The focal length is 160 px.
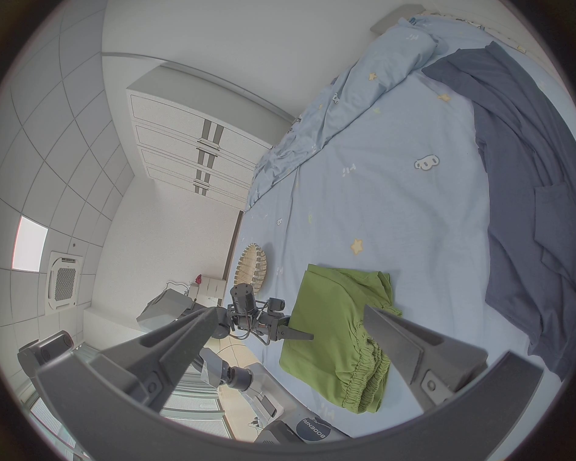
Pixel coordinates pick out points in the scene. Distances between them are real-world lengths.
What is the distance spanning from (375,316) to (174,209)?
402.6 cm

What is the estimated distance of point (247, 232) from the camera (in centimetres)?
119.1

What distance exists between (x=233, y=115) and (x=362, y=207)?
1.44 metres

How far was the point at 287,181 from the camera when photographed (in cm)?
82.6

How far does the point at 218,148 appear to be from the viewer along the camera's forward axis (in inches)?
55.37

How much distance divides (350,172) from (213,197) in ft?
8.06

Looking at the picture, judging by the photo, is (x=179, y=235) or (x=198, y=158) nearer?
(x=198, y=158)

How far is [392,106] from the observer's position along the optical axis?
0.34 m

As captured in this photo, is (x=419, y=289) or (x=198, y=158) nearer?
(x=419, y=289)

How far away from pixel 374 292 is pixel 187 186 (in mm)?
2697

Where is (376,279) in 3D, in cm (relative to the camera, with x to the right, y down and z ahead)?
(15.6, 8.6, 24.7)

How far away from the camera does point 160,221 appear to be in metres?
2.91

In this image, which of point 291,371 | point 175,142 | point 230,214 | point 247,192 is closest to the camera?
point 291,371

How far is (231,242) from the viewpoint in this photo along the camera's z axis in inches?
143.90

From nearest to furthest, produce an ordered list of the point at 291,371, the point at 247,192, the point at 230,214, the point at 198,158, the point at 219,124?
the point at 291,371 → the point at 219,124 → the point at 198,158 → the point at 247,192 → the point at 230,214

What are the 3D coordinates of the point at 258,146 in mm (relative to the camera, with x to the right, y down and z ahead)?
(-279, -789, 1359)

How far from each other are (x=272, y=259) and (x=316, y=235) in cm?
27.8

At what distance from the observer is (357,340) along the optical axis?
23.1cm

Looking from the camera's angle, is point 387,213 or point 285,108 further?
point 285,108

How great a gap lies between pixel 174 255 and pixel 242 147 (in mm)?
2934

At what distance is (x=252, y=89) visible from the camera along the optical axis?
48.52 inches

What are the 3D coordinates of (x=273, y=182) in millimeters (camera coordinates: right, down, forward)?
(-89, -306, 973)

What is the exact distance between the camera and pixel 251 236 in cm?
106.2
